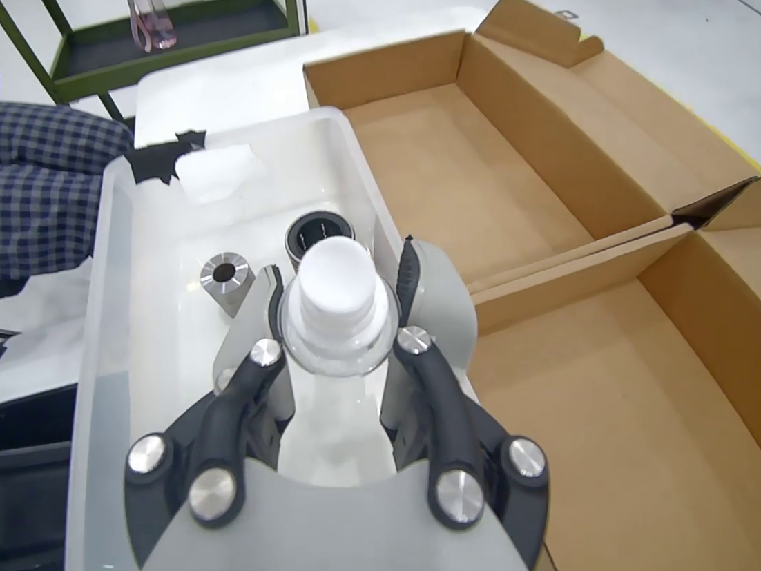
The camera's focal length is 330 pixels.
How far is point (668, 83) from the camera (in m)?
1.519
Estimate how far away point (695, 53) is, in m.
1.722
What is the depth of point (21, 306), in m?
0.912
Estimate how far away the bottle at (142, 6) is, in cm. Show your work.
True size ~ 9.0 cm
Edge pixels: (130, 10), (162, 0)
Apparent size = sqrt((162 - 130)**2 + (10 - 0)**2) = 34 px
Depth = focal length * true size / apparent size = 330 * 9.0 / 34 = 87.4 cm
